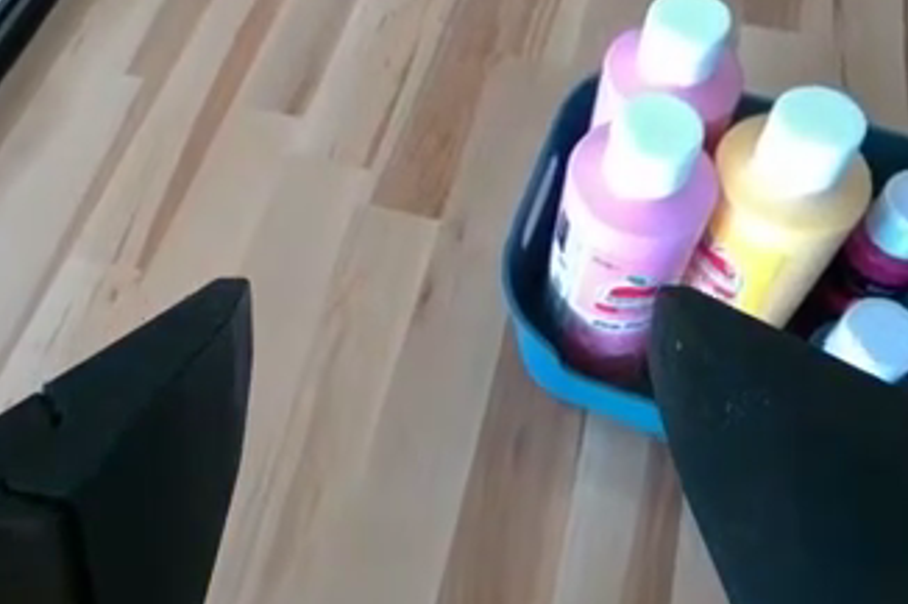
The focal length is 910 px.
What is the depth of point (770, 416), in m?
0.079
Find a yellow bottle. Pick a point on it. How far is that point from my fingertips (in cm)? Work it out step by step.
Where the fingertips would meet: at (457, 340), depth ~ 11.0 cm
Yellow bottle: at (797, 187), depth ~ 27.3 cm
Forward = object depth - fingertip depth = 27.3 - 11.0 = 16.3 cm
Right of the fingertips ~ 11.9 cm
Down from the fingertips ~ -1.7 cm
Total distance = sqrt(forward**2 + right**2 + down**2) = sqrt(16.3**2 + 11.9**2 + (-1.7)**2) = 20.3 cm
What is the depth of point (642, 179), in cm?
28.0
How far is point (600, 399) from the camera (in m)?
0.362
